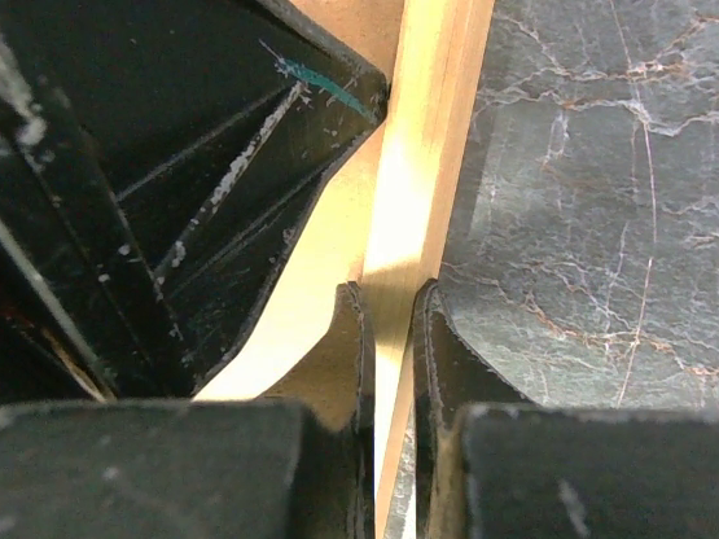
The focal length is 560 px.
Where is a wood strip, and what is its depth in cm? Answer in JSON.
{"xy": [437, 83], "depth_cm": 12.6}
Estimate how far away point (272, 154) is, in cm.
9.8
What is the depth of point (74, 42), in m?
0.061
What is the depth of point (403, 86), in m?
0.130
